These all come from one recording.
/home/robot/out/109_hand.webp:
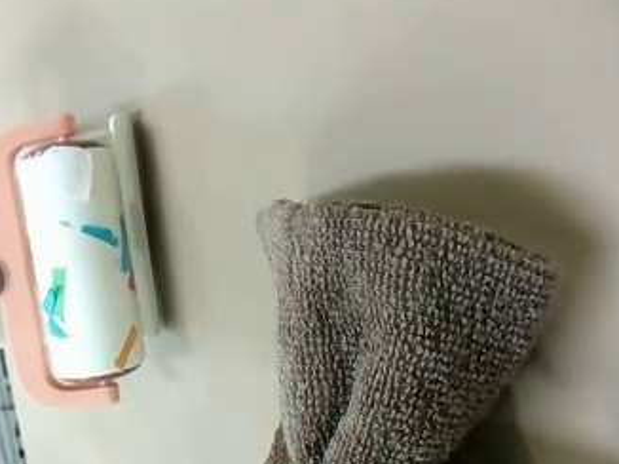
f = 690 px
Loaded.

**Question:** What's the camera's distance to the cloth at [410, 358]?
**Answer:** It's 4.6 inches away.

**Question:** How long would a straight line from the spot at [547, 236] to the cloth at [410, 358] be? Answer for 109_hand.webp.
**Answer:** Around 2.1 inches.

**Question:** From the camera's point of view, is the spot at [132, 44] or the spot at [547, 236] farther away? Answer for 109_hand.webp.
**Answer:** The spot at [132, 44] is the farther one.

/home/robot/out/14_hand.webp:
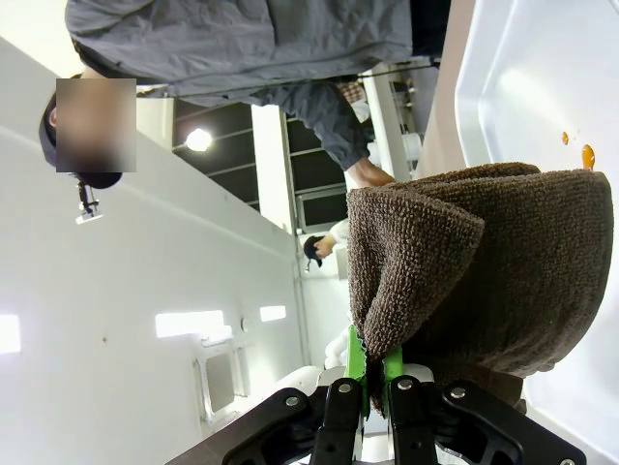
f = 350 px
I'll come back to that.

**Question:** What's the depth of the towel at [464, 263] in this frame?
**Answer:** Around 3.7 inches.

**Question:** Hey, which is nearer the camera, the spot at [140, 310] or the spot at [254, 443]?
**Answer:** Should be the spot at [254, 443].

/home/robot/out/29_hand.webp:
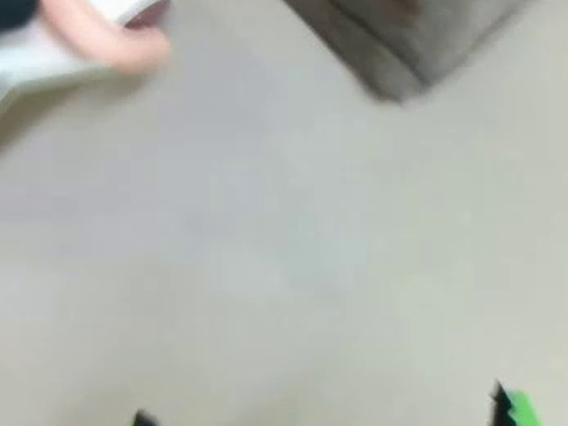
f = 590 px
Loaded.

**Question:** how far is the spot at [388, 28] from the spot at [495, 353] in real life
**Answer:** Looks like 7.8 inches.

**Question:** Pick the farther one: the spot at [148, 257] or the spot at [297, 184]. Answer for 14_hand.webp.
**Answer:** Probably the spot at [297, 184].

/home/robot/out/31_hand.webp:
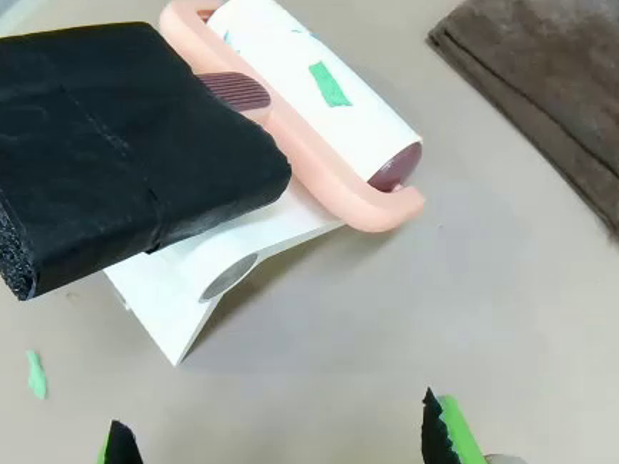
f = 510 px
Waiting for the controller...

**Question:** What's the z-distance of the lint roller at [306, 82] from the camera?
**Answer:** Its depth is about 7.8 inches.

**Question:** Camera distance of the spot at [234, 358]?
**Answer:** I'd say 9.3 inches.

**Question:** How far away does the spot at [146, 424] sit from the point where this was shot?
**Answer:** About 9.1 inches from the camera.

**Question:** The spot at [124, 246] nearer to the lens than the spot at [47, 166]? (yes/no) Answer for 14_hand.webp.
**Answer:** No.

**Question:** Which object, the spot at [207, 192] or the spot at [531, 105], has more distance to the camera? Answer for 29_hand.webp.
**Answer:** That's the spot at [531, 105].

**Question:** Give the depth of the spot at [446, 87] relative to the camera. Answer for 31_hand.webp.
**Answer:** It's roughly 10.3 inches from the lens.

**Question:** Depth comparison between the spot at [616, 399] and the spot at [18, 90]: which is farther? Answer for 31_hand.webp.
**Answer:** the spot at [616, 399]

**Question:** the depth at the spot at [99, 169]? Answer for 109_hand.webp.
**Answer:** 11.2 inches.

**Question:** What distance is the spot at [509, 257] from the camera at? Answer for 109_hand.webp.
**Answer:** It's roughly 4.7 inches from the lens.

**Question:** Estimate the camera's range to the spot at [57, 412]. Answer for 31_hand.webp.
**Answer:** Depth: 9.2 inches.

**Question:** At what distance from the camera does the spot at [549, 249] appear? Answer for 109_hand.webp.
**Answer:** The camera is 5.9 inches from the spot at [549, 249].

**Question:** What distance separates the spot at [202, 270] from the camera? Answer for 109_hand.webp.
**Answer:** Around 11.3 inches.

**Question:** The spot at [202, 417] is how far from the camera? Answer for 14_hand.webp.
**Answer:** Roughly 100.5 inches from the viewpoint.

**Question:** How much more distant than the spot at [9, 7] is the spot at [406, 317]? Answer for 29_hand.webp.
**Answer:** The spot at [406, 317] is 5.5 inches farther back.

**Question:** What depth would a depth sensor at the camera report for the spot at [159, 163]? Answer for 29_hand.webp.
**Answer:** The camera is 11.4 inches from the spot at [159, 163].

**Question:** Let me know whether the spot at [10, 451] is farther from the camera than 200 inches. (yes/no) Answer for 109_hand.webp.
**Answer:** No.

